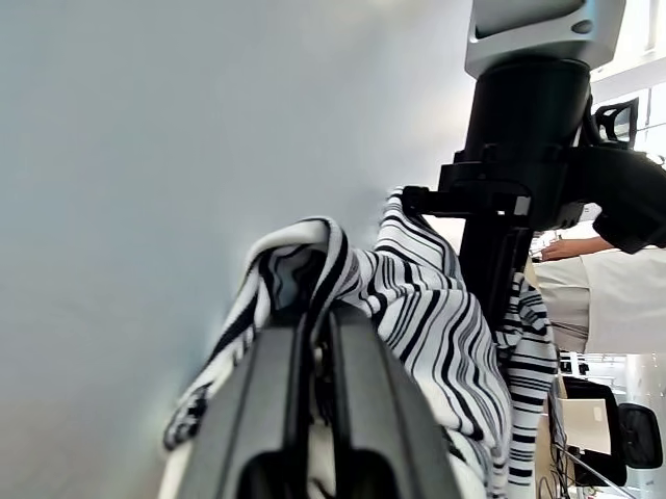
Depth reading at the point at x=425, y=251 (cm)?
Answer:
14.4 centimeters
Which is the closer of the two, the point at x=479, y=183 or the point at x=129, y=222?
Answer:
the point at x=129, y=222
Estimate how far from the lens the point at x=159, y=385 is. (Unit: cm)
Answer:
7.7 centimeters
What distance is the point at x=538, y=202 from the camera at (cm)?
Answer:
14.4 centimeters
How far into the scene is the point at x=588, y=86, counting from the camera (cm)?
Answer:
14.4 centimeters
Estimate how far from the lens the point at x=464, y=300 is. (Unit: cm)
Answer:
13.3 centimeters
